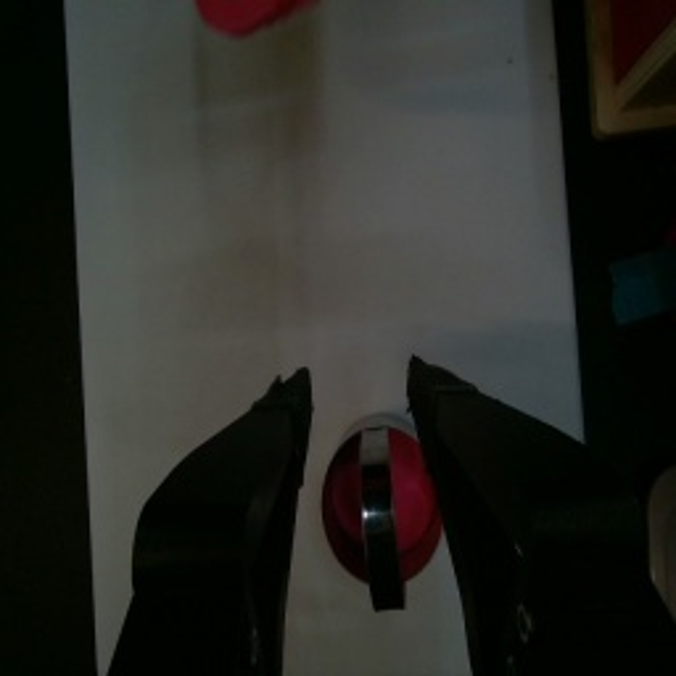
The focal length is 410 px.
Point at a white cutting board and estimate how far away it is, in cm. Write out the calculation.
Location: (344, 191)
Endpoints: (82, 346), (573, 322)
Size in pixels = √((573 − 82)² + (346 − 322)²) = 492 px
True size ≈ 27.0 cm
Distance from the camera = focal length × true size / size in pixels = 410 × 27.0 / 492 = 22.5 cm
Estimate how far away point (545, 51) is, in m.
0.209
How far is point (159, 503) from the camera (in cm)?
7.5
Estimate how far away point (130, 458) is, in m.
0.235
